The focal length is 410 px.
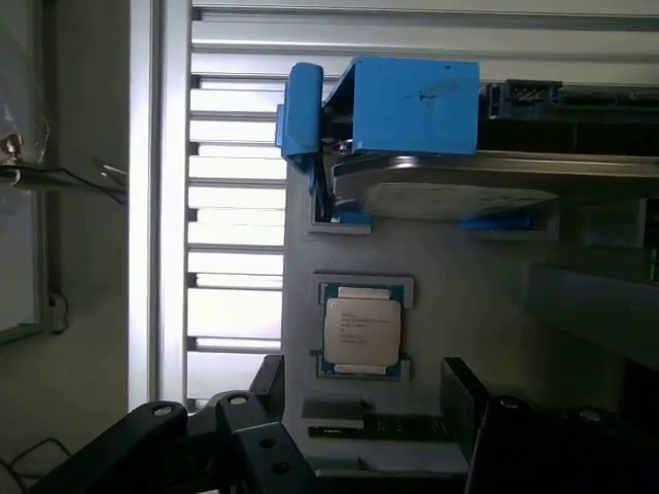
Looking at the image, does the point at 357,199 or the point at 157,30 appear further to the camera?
the point at 157,30

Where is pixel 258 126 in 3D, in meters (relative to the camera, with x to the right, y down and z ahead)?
(-0.042, -0.076, 0.244)

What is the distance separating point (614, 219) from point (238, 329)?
22.2 cm

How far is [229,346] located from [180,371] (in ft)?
0.111

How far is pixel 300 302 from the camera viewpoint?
0.240 metres

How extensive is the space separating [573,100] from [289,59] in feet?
0.623

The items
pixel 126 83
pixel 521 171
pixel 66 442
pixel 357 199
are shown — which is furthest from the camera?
pixel 66 442

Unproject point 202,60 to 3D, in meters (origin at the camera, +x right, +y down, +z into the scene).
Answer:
(-0.076, -0.116, 0.242)

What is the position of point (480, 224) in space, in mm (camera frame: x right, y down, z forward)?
(86, -15, 229)

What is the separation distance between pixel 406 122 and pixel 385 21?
191mm

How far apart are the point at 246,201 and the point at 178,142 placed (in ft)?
0.179

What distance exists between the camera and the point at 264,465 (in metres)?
0.072

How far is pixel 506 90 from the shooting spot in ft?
0.291

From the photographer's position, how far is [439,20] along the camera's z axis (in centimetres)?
23.7

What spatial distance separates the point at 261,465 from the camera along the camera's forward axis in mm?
72

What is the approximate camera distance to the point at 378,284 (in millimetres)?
231

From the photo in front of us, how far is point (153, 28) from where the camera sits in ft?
0.787

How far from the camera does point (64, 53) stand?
1.038 metres

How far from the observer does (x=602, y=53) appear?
23.6 centimetres

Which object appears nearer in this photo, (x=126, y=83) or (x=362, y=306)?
(x=362, y=306)

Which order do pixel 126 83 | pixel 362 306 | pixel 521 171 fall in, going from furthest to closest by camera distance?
pixel 126 83 > pixel 362 306 > pixel 521 171

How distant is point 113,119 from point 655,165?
118.4 centimetres

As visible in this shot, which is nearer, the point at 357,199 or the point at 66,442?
the point at 357,199
